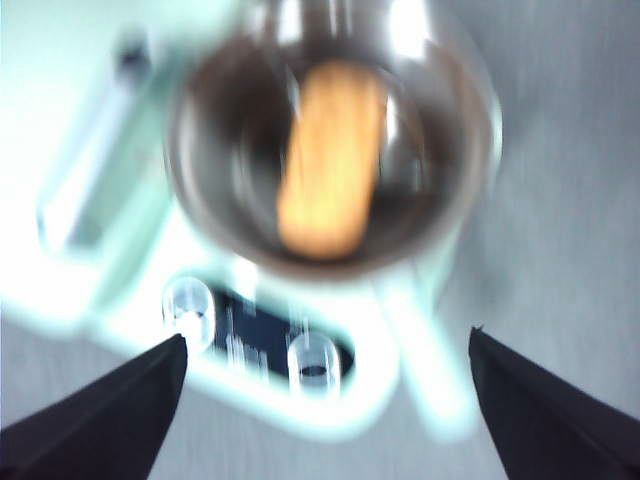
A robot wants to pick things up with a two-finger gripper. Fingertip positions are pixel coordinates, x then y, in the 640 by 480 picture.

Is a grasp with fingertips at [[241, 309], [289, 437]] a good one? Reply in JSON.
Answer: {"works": false, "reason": "misses"}

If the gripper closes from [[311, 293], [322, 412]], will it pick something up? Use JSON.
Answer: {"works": true}

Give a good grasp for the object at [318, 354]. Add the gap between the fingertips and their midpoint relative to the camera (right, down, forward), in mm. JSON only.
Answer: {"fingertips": [[268, 338], [360, 366]], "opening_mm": 62, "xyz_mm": [-9, 74, 291]}

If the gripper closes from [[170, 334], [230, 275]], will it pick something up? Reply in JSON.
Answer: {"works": true}

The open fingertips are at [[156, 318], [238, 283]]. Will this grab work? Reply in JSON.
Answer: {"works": true}

